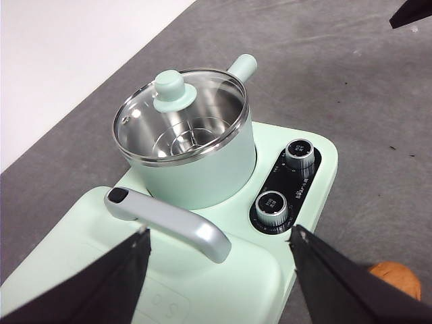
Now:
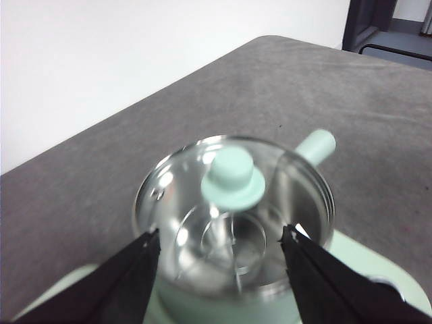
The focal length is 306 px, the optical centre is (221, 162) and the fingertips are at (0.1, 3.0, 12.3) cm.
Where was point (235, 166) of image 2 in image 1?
[170, 81]
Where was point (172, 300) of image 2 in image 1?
[157, 180]
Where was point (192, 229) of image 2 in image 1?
[167, 150]
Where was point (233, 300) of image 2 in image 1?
[190, 158]
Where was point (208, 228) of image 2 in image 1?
[175, 142]
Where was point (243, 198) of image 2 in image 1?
[182, 103]
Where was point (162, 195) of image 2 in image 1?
[130, 118]
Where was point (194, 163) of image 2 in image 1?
[152, 100]
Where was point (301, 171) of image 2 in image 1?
[225, 82]
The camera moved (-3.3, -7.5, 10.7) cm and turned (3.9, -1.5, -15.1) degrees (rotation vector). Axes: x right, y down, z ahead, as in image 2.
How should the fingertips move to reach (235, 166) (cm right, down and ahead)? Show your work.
Same point in image 1: (170, 81)
Lens distortion: small
Without the rotation = (170, 81) rotated by (-3.9, 1.5, 15.1) degrees = (199, 94)
Disparity in y = 94 - 166 = -72 px
Pixels from centre = 94 - 162 = -68 px
Depth = (focal length * move down - pixels from centre * move ahead) / disparity = (306 * (-7.5) - (-68) * 10.7) / (-72) = (-2295 - (-727.6)) / (-72) = -1567.4 / (-72) = 21.8 cm
Right of the camera = (x - centre x) * depth / focal length = (235 - 221) * 21.8 / 306 = 1.0 cm
Down from the camera = (y - centre y) * depth / focal length = (166 - 162) * 21.8 / 306 = 0.3 cm
From the fingertips = (right, down, depth) - fingertips = (1.0, 0.3, 21.8) - (0.1, 3.0, 12.3) = (0.9, -2.7, 9.5) cm
Between the fingers? no
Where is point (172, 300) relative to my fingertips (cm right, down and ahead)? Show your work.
Same point in image 1: (157, 180)
Lens distortion: small
Without the rotation = (157, 180) rotated by (-3.9, 1.5, 15.1) degrees = (160, 184)
Disparity in y = 184 - 300 = -116 px
Pixels from centre = 184 - 162 = 22 px
Depth = (focal length * move down - pixels from centre * move ahead) / disparity = (306 * (-7.5) - 22 * 10.7) / (-116) = (-2295 - 235.4) / (-116) = -2530.4 / (-116) = 21.8 cm
Right of the camera = (x - centre x) * depth / focal length = (172 - 221) * 21.8 / 306 = -3.5 cm
Down from the camera = (y - centre y) * depth / focal length = (300 - 162) * 21.8 / 306 = 9.8 cm
From the fingertips = (right, down, depth) - fingertips = (-3.5, 9.8, 21.8) - (0.1, 3.0, 12.3) = (-3.6, 6.8, 9.5) cm
Between the fingers? no
